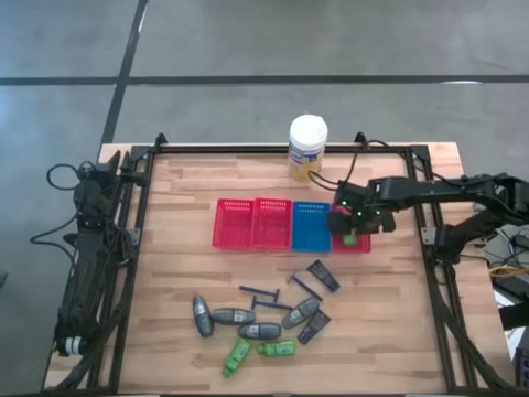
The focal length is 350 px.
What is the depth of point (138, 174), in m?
0.929
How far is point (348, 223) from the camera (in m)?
0.943
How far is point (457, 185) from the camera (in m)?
0.705
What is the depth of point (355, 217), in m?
0.923
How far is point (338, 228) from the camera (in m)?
0.915
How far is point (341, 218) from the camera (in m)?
0.926
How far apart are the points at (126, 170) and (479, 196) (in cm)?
84.1
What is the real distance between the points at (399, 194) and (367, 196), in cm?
8.1
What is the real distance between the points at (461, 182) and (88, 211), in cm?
82.2
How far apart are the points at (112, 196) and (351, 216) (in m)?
0.630
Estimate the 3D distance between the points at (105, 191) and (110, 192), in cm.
1.5
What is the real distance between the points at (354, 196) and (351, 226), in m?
0.128
